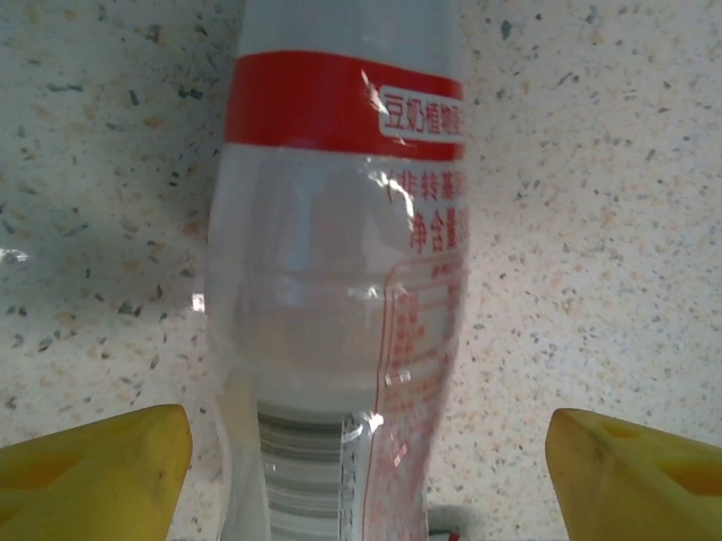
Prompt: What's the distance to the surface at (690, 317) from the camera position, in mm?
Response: I'd say 194 millimeters.

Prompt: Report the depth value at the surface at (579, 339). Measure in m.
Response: It's roughly 0.175 meters from the lens.

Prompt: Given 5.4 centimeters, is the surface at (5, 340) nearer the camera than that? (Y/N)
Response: N.

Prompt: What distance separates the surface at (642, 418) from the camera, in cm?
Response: 21.6 centimeters, roughly.

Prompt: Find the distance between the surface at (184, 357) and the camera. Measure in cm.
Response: The surface at (184, 357) sits about 12.2 centimeters away.

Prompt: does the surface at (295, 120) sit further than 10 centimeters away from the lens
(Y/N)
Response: N.

